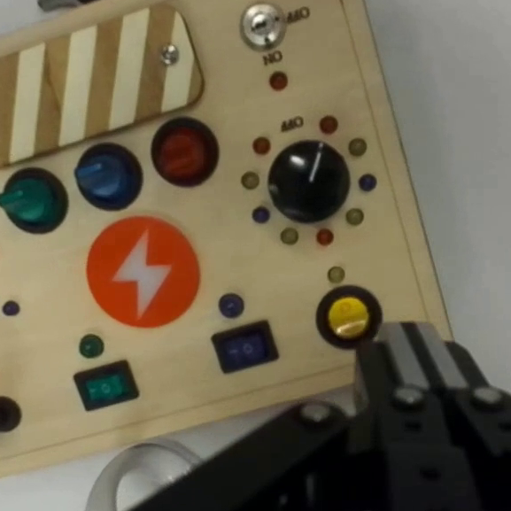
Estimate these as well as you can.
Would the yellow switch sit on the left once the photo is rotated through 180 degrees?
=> yes
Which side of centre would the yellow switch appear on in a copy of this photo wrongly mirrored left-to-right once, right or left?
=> left
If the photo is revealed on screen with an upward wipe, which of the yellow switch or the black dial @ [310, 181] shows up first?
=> the yellow switch
